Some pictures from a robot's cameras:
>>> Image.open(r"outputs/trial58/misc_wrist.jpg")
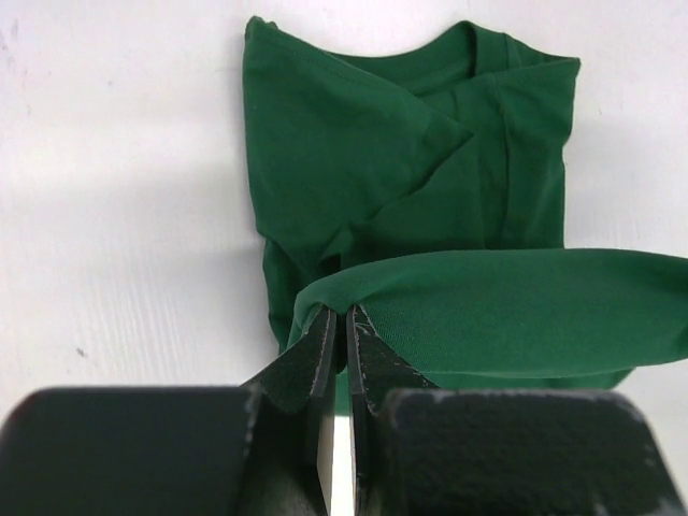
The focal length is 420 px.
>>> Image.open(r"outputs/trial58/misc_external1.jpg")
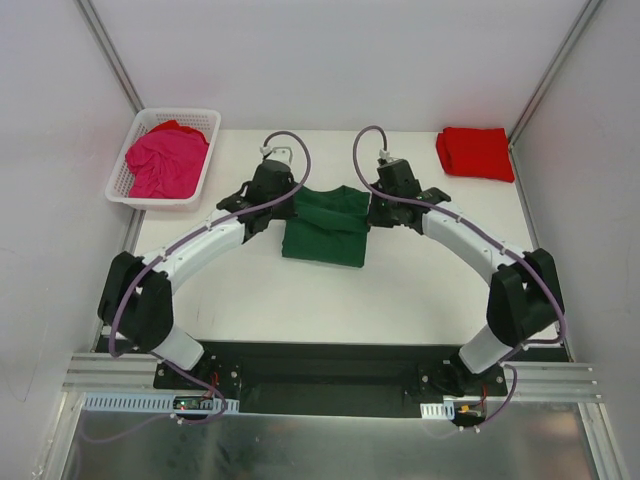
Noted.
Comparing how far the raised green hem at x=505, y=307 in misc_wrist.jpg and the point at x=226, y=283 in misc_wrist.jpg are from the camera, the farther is the point at x=226, y=283 in misc_wrist.jpg.
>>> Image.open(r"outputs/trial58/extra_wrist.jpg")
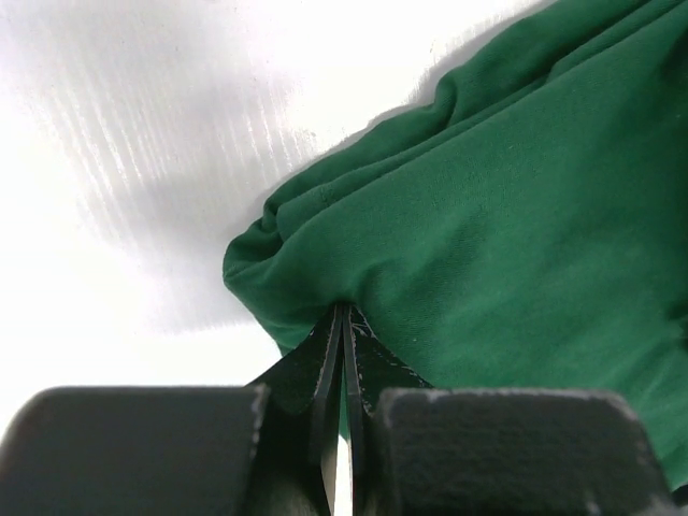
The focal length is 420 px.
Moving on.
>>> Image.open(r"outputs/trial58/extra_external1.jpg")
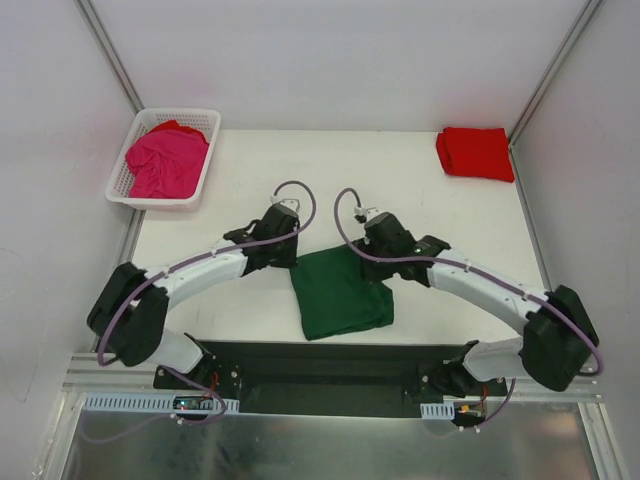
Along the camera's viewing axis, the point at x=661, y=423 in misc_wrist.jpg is 33.1cm out.
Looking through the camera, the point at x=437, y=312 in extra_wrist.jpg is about 13.8cm away.
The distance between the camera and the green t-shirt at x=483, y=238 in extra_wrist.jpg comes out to 13.3cm.
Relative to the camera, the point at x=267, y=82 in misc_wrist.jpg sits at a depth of 26.8cm.
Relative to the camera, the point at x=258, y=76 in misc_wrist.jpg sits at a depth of 26.6cm.
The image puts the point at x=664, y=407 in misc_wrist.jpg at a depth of 33.1cm.
